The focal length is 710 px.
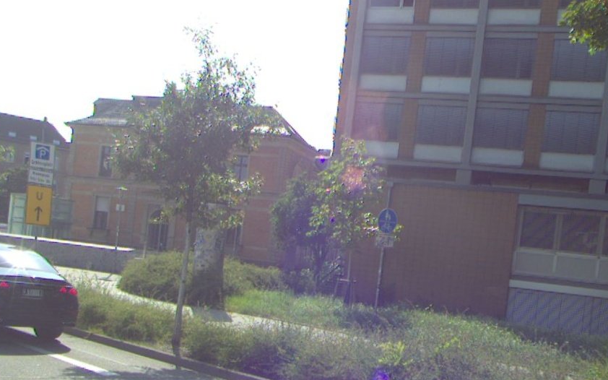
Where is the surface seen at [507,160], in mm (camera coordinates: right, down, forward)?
(10863, -1467, 37915)

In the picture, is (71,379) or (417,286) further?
(417,286)

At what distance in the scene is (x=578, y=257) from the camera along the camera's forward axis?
24.4m

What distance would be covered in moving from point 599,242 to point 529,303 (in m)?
3.12

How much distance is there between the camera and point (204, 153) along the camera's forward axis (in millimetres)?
11519

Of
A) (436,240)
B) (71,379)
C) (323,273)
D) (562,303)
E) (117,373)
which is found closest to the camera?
(71,379)

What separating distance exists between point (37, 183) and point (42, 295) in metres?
6.93

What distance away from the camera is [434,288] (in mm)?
26108

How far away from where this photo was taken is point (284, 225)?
3662cm

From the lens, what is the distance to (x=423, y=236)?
2655 centimetres

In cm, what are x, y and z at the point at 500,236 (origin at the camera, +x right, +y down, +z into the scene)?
(709, 161, 2540)

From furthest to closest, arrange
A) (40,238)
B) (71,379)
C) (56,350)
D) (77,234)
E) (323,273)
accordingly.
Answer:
1. (77,234)
2. (40,238)
3. (323,273)
4. (56,350)
5. (71,379)

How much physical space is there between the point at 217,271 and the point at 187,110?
10.4 meters

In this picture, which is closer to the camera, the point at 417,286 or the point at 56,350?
the point at 56,350

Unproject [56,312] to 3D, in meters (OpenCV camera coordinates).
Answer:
(-3.79, 1.81, 10.98)

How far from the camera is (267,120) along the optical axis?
39.2 feet

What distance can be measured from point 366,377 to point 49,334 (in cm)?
600

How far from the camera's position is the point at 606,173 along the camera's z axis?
3579cm

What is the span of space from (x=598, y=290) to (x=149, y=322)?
16.9 meters

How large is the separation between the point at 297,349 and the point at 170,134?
4232 millimetres

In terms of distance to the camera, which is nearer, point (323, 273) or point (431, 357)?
point (431, 357)

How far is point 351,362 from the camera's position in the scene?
9.04 m

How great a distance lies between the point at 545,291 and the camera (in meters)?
24.6
